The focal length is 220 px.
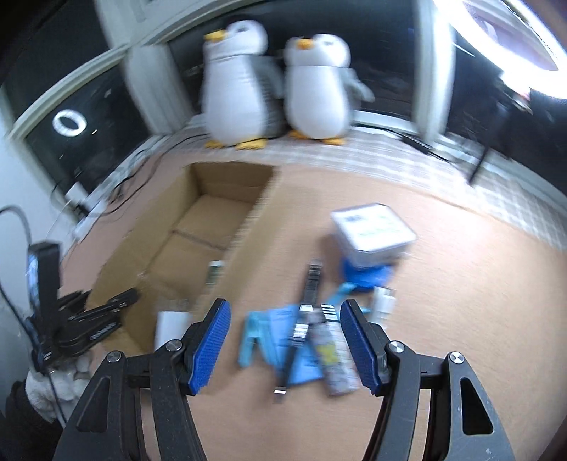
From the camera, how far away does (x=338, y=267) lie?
224 millimetres

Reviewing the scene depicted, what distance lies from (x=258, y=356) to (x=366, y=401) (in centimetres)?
10.9

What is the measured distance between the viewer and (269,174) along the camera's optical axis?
247 mm

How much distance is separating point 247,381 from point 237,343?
4.0cm

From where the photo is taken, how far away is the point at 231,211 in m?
0.291

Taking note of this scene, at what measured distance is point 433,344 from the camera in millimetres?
158

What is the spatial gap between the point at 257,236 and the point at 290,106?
0.272m

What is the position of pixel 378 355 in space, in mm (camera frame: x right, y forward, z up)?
(34, 68, -40)

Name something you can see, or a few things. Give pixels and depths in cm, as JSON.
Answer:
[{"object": "blurred pen", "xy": [301, 319], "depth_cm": 18.9}, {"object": "tin", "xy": [372, 229], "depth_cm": 20.2}]

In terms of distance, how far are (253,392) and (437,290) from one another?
20.9 cm

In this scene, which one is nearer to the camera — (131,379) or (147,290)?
(131,379)

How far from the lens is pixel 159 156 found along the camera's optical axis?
1.624 ft

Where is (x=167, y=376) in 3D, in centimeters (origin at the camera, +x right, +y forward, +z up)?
(-3.9, 5.5, -4.3)

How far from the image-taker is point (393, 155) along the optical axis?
0.318 meters

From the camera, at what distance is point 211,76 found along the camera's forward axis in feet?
1.036

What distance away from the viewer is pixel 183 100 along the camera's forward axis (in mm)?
518

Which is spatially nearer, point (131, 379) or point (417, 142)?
point (131, 379)

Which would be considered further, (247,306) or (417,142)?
(417,142)
